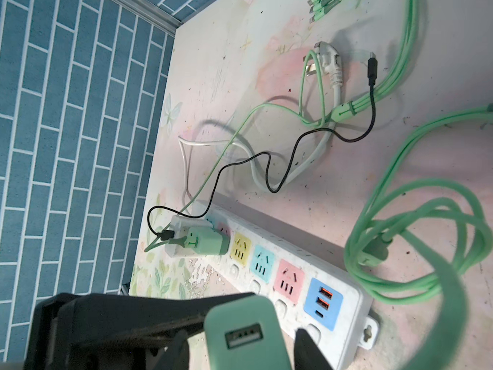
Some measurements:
Reading this photo right to left, which comes first, the strip at pixel [350, 336] or the charger at pixel [245, 351]? Answer: the strip
For the strip at pixel [350, 336] to have a smaller x coordinate than the charger at pixel [245, 351], which way must the x-axis increase across the image: left or right? Answer: left
With two side-by-side cameras at this spot, which would have the smaller pixel offset between views: the strip at pixel [350, 336] or the charger at pixel [245, 351]? Answer: the strip
